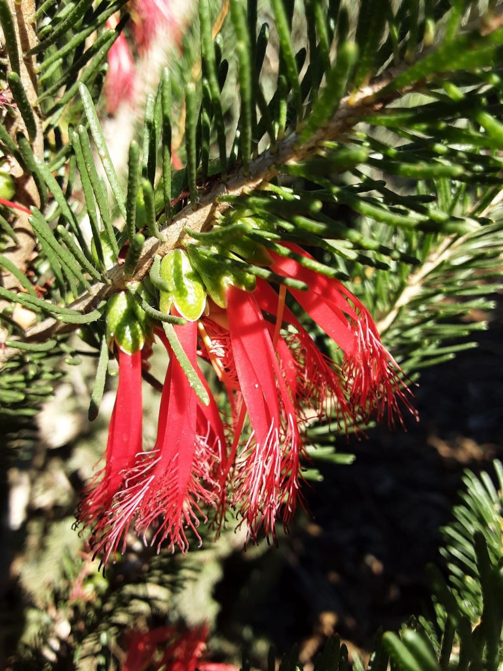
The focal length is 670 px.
To pick up the green needle-like leaf at (103,147), how wide is it across? A rough figure will do.
=> 1 mm.
depth of the green needle-like leaf at (103,147)
a) 250 mm
b) 138 mm
c) 76 mm
d) 453 mm
=> c) 76 mm
how far away is the green seed capsule at (182,286) from the camera in this shot
a) 78 mm
b) 110 mm
=> a) 78 mm
the red flower at (262,411) how wide
A rough figure will do.
=> 8 mm.
How big is the narrow green leaf at (166,141) along its longest side? A rough figure will do.
=> 16 mm.
Give me the longest visible dimension of the red flower at (262,411).
a) 9 mm
b) 17 mm
c) 34 mm
=> c) 34 mm
